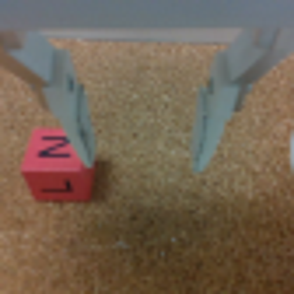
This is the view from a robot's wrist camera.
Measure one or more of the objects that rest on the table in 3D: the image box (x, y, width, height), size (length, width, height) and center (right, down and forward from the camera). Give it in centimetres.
red letter cube: [21, 130, 73, 73]; [3.8, 3.3, 3.4]; [-5.4, 1.4, 23.5] cm

